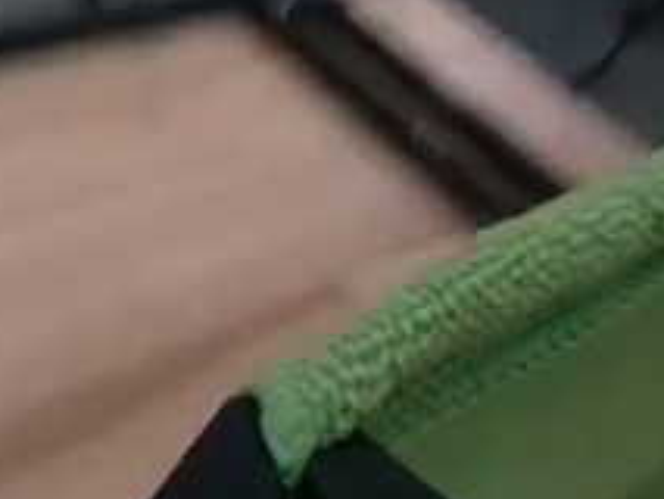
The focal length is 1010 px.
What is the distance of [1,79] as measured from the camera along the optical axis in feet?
1.968

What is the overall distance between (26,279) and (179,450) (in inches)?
4.80

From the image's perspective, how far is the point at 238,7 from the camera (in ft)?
2.398

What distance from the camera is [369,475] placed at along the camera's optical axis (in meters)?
0.085

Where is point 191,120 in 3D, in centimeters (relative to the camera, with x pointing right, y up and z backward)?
(-8.8, 8.0, -62.3)

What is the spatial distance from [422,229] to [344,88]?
0.445ft

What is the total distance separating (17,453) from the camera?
1.388ft

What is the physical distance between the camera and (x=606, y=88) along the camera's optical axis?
2388mm

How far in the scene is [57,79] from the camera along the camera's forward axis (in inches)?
24.20

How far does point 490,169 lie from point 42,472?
36.4 cm

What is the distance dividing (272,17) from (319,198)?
190 millimetres

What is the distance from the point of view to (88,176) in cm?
56.2

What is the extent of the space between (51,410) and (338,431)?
0.375 m

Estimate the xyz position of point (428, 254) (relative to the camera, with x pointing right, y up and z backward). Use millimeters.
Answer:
(53, -3, -595)

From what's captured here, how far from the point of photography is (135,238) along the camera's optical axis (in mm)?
536

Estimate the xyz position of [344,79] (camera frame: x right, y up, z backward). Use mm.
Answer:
(6, 115, -699)

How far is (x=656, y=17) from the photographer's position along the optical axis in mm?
2694

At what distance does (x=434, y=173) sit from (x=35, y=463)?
0.330m
